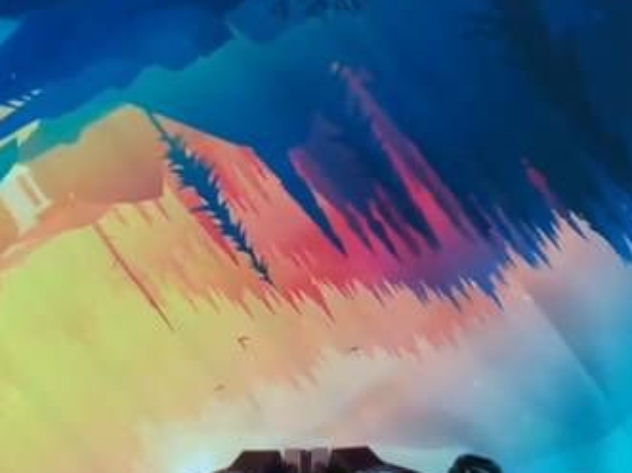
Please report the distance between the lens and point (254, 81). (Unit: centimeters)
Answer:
roughly 46.0 centimeters
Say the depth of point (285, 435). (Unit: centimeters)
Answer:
roughly 46.3 centimeters
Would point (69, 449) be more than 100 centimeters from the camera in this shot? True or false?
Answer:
false
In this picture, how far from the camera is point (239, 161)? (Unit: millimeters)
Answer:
roughly 461 millimeters
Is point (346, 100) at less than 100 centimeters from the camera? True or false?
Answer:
true
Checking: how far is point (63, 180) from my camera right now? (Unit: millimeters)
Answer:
roughly 459 millimeters
